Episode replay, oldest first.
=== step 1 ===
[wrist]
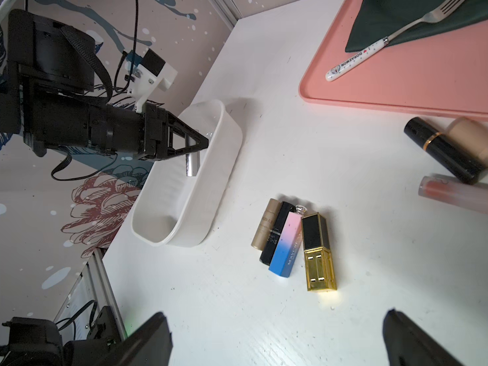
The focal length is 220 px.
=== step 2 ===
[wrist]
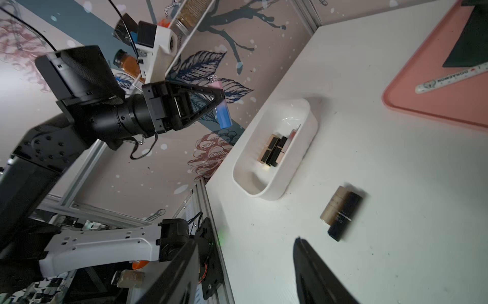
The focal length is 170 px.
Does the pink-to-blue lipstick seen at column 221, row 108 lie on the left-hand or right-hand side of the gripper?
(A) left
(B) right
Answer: (A) left
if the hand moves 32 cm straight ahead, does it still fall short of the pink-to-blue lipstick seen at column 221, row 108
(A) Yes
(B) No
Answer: (B) No
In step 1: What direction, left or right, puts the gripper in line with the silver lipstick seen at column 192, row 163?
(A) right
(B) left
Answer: (B) left
